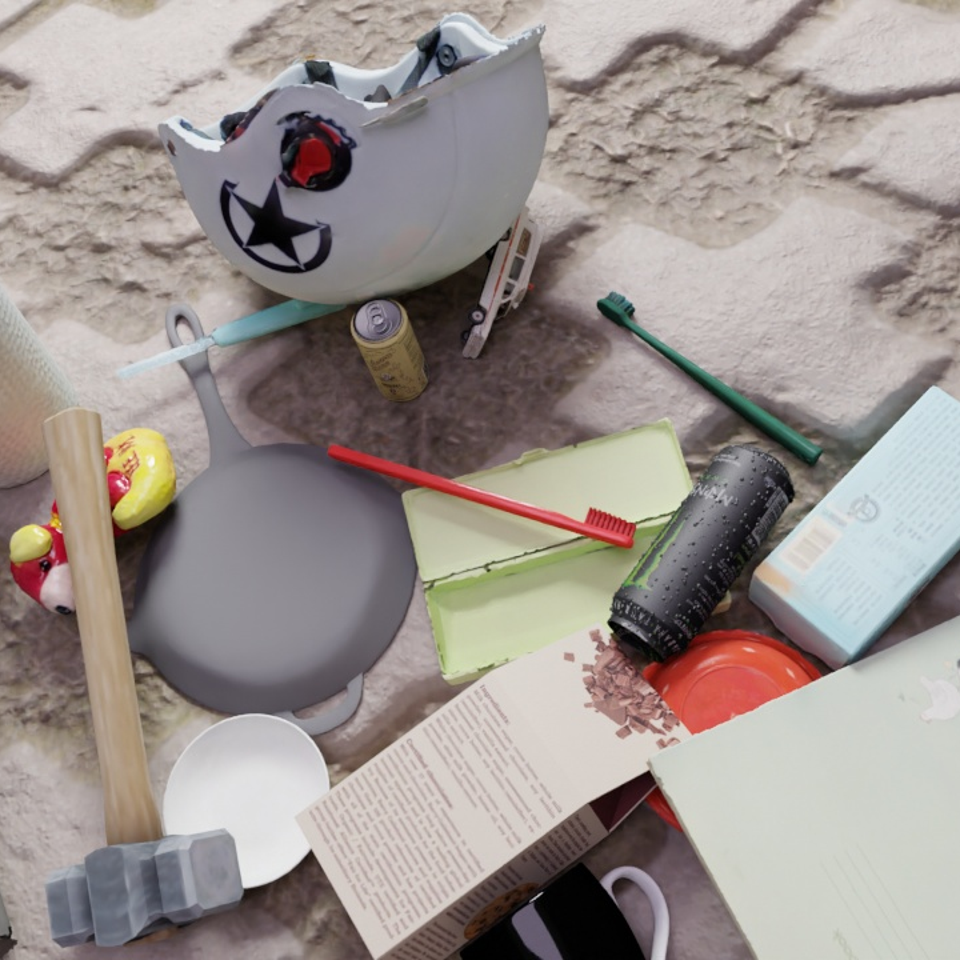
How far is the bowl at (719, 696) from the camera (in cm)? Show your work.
Edges: (791, 647), (647, 804)
Real size across the line of sight ~ 12.4 cm
Size in the image = sqrt((791 - 647)**2 + (804 - 647)**2) = 213 px
Focal length ~ 1220 px
Depth = focal length * real size / size in the image = 1220 * 12.4 / 213 = 71.0 cm
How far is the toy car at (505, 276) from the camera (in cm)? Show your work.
Edges: (528, 210), (475, 359)
Real size across the line of sight ~ 11.2 cm
Size in the image = sqrt((528 - 475)**2 + (359 - 210)**2) = 158 px
Depth = focal length * real size / size in the image = 1220 * 11.2 / 158 = 86.5 cm
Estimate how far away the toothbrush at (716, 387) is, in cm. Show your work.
Edges: (601, 297), (818, 460)
Real size across the line of sight ~ 18.2 cm
Size in the image = sqrt((818 - 601)**2 + (460 - 297)**2) = 271 px
Depth = focal length * real size / size in the image = 1220 * 18.2 / 271 = 81.9 cm
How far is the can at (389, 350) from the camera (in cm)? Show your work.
Edges: (367, 301), (416, 398)
Real size across the line of sight ~ 7.4 cm
Size in the image = sqrt((416 - 367)**2 + (398 - 301)**2) = 109 px
Depth = focal length * real size / size in the image = 1220 * 7.4 / 109 = 82.8 cm
